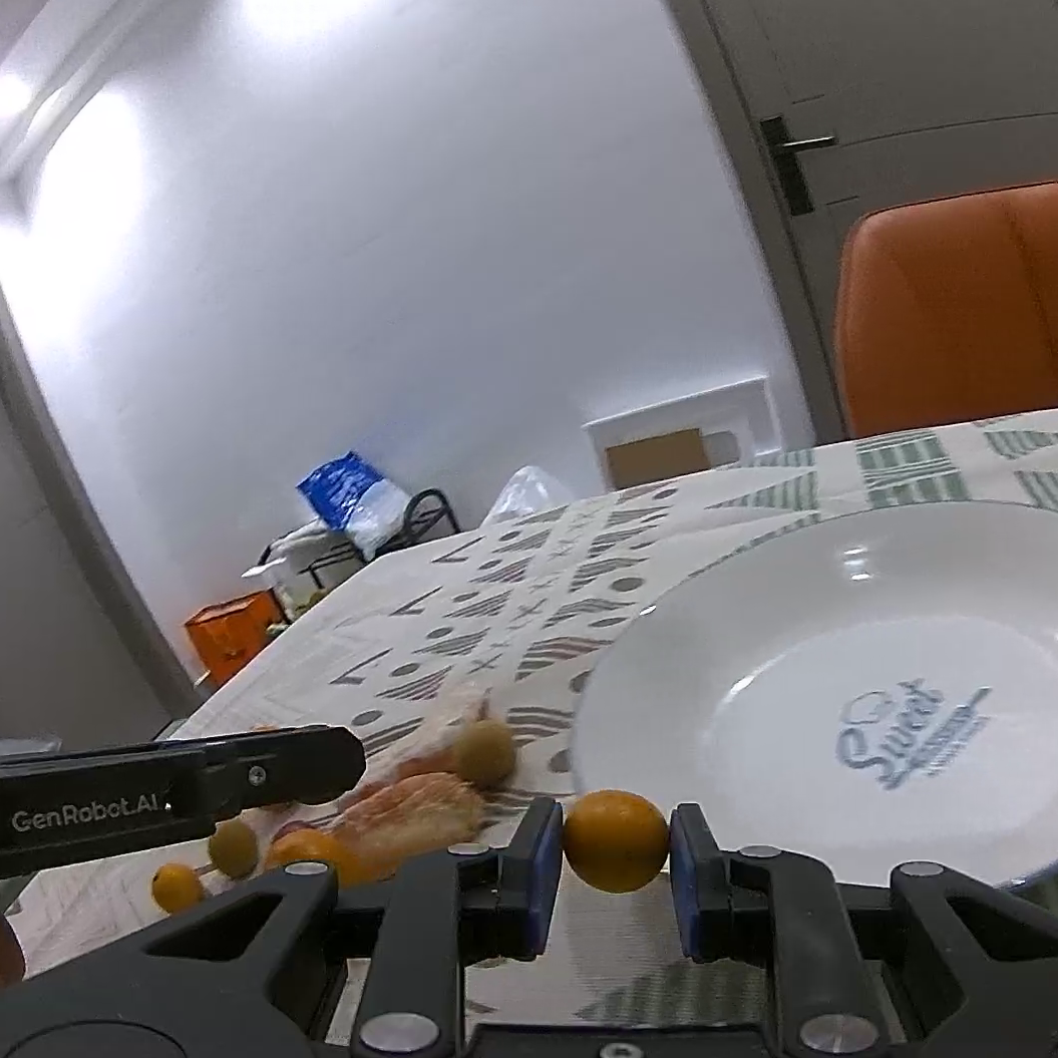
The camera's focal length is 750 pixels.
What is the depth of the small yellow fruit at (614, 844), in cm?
13.4
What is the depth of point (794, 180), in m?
1.365
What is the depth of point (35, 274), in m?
1.881
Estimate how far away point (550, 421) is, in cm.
183.5
